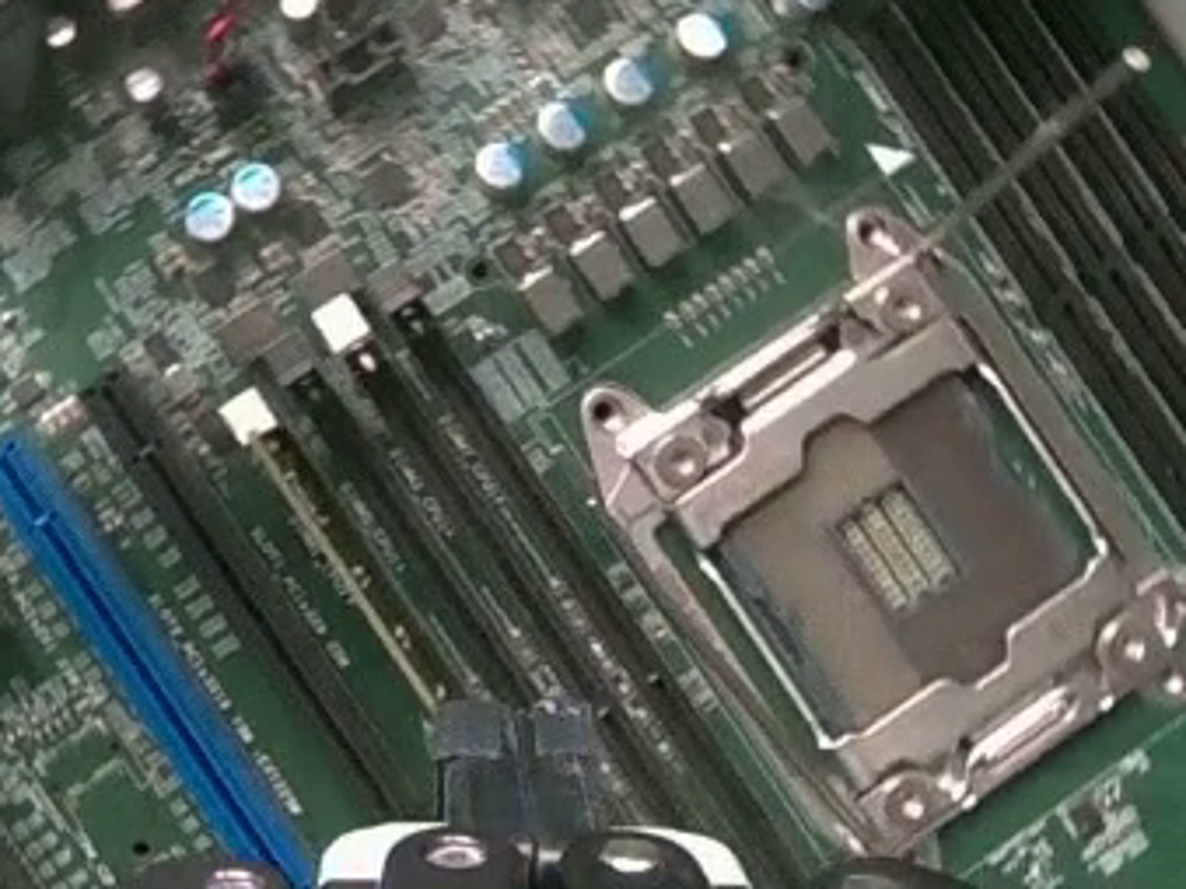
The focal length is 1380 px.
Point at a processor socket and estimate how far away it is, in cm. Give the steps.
Position in the image: (907, 533)
Edges: (760, 350), (1031, 762)
Apparent span = √((1031 - 760)² + (762 - 350)²) = 493 px
Real span ≈ 8.4 cm
Distance from the camera = focal length · real span / apparent span = 1380 · 8.4 / 493 = 23.5 cm
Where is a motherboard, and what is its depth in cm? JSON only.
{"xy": [589, 334], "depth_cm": 23.7}
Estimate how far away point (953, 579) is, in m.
0.235
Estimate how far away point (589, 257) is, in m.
0.231
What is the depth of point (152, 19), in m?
0.235
